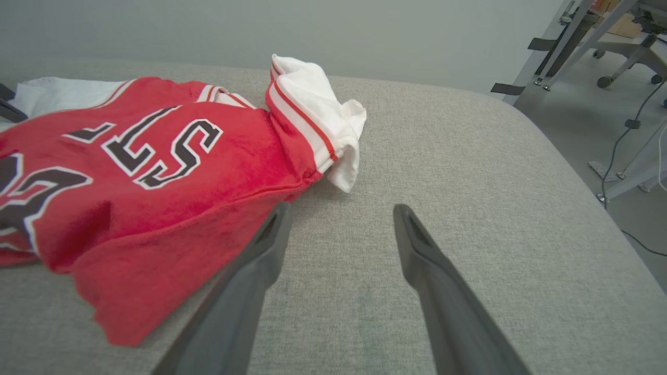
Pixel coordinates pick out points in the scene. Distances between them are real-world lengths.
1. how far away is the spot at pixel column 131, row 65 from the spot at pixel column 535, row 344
about 46 centimetres
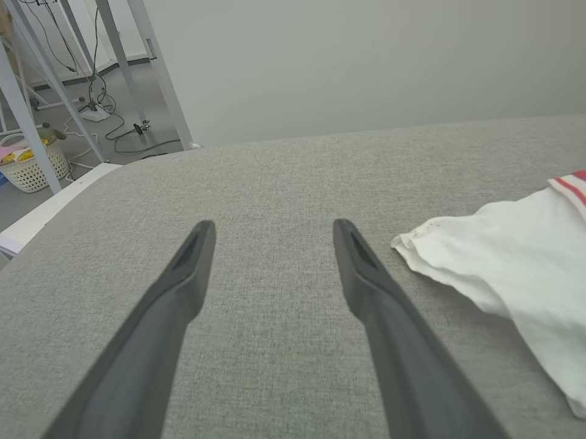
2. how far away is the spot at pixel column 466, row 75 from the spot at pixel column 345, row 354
about 51 centimetres
